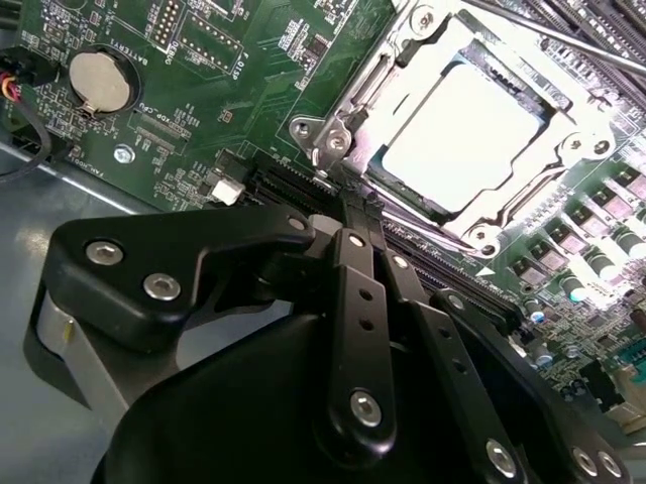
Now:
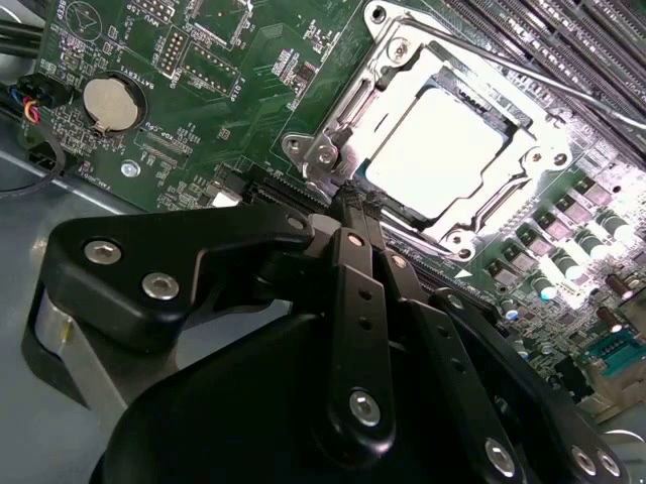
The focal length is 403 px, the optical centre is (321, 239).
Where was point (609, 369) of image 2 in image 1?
[640, 376]
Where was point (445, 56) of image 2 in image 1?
[476, 28]
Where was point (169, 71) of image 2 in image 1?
[163, 44]
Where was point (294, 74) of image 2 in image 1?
[303, 48]
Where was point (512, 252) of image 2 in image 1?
[540, 249]
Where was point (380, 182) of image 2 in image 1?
[396, 171]
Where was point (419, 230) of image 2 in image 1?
[439, 224]
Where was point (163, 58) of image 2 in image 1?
[156, 30]
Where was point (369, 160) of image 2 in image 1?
[387, 147]
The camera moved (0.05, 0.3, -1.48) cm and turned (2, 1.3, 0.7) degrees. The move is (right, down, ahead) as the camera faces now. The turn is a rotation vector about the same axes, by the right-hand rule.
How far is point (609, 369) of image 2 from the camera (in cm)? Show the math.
Same point in image 1: (640, 376)
Lens distortion: small
With the camera's turn undone = (640, 376) rotated by (-2, -1.3, -0.7) degrees = (631, 385)
Shift in x = 631 - 609 = 22 px
Pixels from centre = 631 - 321 = 310 px
Depth = (focal length × move right - pixels from centre × move ahead) / shift = (403 × 0.05 - 310 × (-1.48)) / 22 = (20.15 - (-458.8)) / 22 = 478.95 / 22 = 21.8 cm
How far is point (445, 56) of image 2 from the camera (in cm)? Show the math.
Same point in image 1: (476, 28)
Lens distortion: small
With the camera's turn undone = (476, 28) rotated by (-2, -1.3, -0.7) degrees = (461, 45)
Shift in x = 461 - 445 = 16 px
Pixels from centre = 461 - 321 = 140 px
Depth = (focal length × move right - pixels from centre × move ahead) / shift = (403 × 0.05 - 140 × (-1.48)) / 16 = (20.15 - (-207.2)) / 16 = 227.35 / 16 = 14.2 cm
